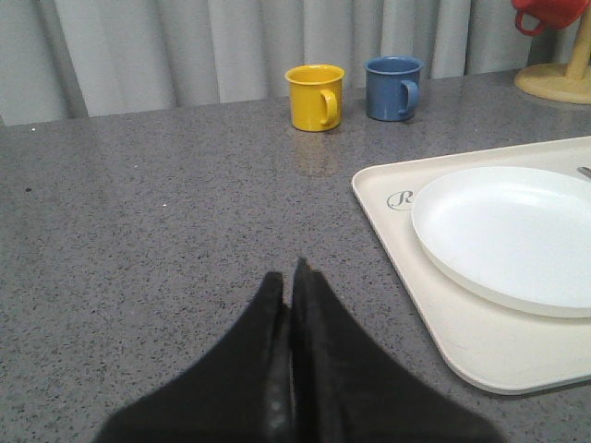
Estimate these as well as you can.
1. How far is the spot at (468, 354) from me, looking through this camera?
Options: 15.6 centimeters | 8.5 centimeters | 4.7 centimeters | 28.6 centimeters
28.6 centimeters
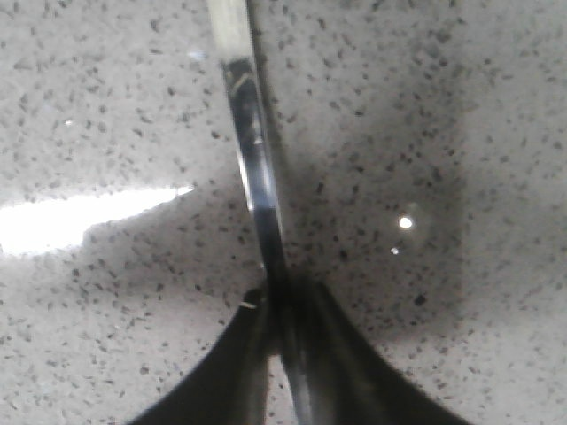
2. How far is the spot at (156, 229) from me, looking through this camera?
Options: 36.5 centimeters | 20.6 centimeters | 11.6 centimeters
11.6 centimeters
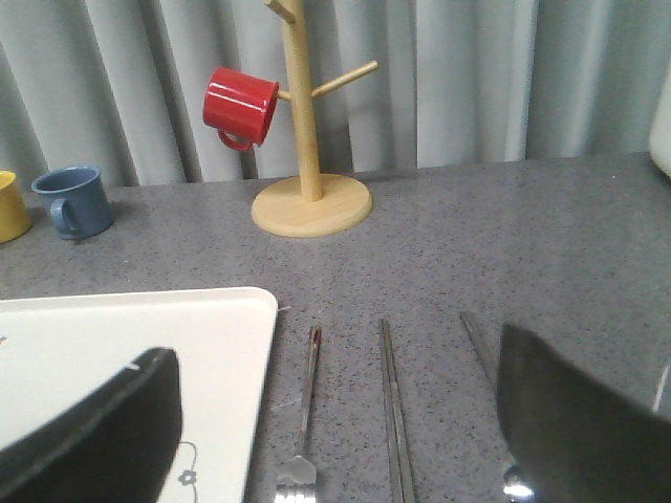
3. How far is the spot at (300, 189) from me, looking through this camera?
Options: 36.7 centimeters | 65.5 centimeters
65.5 centimeters
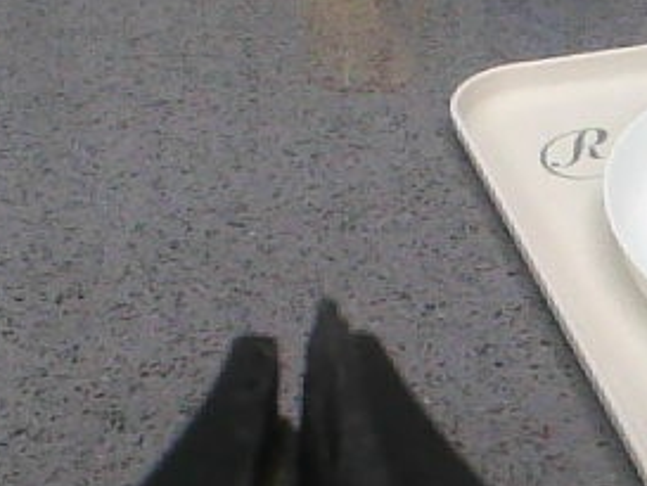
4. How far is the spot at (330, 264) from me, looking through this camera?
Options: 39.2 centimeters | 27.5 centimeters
39.2 centimeters
